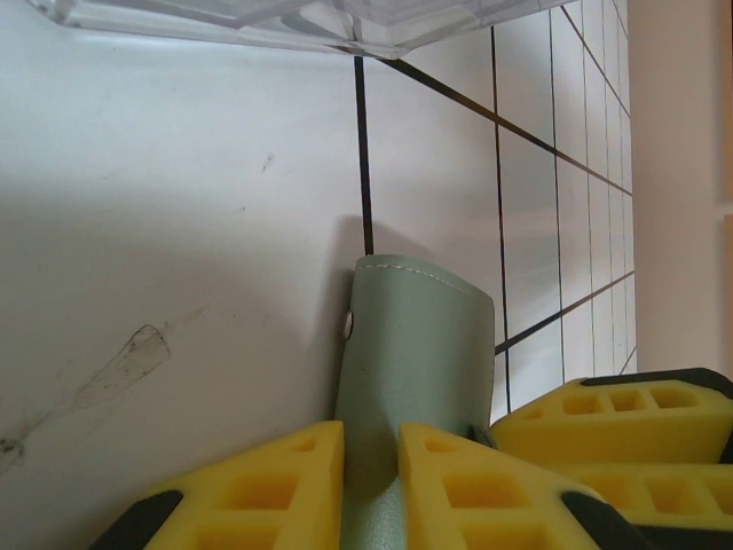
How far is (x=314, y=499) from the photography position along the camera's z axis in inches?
2.46

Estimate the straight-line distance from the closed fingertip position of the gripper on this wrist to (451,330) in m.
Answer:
0.036

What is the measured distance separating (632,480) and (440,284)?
0.060 meters

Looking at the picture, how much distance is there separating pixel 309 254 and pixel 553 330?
21.1 cm

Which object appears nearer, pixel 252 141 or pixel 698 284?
pixel 252 141

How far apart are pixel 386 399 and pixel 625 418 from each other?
6.8cm

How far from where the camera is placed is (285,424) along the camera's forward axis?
0.096 meters

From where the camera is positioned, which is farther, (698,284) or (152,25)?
(698,284)

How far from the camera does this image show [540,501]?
6.1cm

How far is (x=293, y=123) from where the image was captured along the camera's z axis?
0.325 ft

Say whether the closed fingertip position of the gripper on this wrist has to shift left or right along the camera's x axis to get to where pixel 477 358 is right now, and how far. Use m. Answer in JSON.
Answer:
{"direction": "right", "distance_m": 0.030}

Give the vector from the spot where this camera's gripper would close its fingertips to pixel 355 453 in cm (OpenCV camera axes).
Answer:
(-0.3, 0.3, 0.1)

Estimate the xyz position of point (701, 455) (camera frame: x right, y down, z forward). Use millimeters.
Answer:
(85, 45, 114)

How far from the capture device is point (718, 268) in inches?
23.13

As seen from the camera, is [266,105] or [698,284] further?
[698,284]

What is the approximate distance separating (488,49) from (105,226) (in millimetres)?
179

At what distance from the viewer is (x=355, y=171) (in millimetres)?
117

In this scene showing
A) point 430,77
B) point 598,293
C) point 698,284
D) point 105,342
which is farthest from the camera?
point 698,284

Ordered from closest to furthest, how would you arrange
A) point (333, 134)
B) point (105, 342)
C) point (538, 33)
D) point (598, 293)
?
point (105, 342)
point (333, 134)
point (538, 33)
point (598, 293)

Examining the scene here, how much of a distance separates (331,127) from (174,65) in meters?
0.041

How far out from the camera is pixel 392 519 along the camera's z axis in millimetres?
93

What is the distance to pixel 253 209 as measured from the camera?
3.54 inches

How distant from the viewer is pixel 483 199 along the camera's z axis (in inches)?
7.29

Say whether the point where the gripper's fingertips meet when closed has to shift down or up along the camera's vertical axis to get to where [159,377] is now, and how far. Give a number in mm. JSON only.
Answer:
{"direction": "up", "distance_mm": 18}

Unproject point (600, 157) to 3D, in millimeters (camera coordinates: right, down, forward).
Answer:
(214, -109, 407)

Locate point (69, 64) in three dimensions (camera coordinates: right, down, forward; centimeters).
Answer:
(-4.2, -3.0, 6.4)

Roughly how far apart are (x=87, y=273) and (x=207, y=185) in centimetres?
2.6
